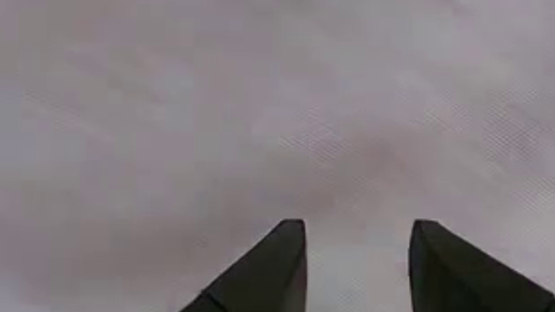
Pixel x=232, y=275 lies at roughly 8.1 centimeters from the camera.
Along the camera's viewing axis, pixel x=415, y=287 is 9.7 centimeters out.
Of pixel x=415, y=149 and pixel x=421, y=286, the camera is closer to pixel x=421, y=286.
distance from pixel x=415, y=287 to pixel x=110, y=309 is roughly 10.3 centimeters
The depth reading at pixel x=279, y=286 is 7.7 centimeters.
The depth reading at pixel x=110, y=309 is 16.9 centimeters.
